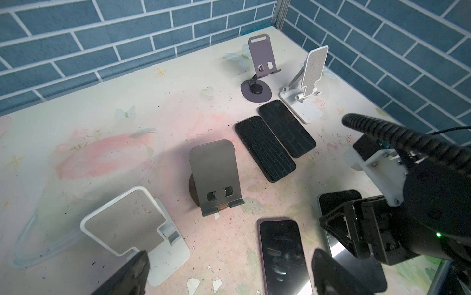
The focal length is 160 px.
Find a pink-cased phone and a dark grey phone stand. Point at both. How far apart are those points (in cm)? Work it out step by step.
Pink-cased phone: pixel (280, 252), depth ≈ 26.5 cm
Dark grey phone stand: pixel (214, 176), depth ≈ 24.4 cm
Difference across the image ≈ 15.7 cm
Depth difference = 26.5 - 24.4 = 2.1 cm
Distance = √(difference across the image² + depth difference²) = √(15.7² + 2.1²) = 15.8 cm
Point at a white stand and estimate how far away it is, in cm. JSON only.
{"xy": [127, 224], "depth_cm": 17.9}
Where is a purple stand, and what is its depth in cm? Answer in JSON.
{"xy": [262, 58], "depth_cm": 37.3}
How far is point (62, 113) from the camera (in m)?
0.337
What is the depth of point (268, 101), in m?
0.427
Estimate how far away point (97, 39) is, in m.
0.355
